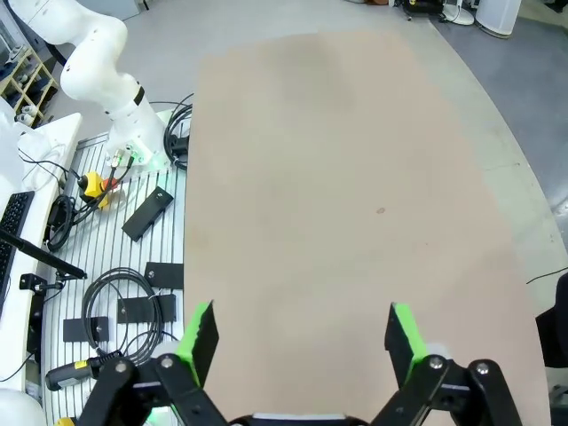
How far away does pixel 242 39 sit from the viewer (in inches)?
89.19

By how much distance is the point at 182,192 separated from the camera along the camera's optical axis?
792mm

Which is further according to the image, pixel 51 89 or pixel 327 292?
pixel 51 89

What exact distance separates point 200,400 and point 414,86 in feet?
2.537

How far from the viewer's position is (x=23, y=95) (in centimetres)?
202.9

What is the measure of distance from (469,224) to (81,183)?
0.917m

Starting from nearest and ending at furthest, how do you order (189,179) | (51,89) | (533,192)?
(189,179) < (533,192) < (51,89)

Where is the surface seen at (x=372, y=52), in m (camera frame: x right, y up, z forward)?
(0.233, 0.450, 0.738)

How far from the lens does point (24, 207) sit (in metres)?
0.744

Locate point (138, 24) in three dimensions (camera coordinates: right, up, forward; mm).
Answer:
(-1629, 2211, 2792)

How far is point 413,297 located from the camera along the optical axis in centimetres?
46.5

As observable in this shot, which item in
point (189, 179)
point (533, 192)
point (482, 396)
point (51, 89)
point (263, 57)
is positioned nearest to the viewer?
point (482, 396)

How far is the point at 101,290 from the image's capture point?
68.7 cm

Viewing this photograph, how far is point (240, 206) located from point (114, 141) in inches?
18.91

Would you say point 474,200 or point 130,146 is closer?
point 474,200

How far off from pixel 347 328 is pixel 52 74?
412.5 centimetres

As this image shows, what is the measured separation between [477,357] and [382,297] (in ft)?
0.636

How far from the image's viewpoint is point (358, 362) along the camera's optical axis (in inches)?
17.08

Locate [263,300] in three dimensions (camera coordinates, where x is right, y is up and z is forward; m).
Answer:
(-0.034, -0.125, 0.493)

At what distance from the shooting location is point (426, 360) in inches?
3.61

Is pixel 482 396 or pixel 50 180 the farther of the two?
pixel 50 180

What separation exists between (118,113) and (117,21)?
9.19 inches

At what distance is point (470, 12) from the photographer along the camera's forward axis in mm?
2253
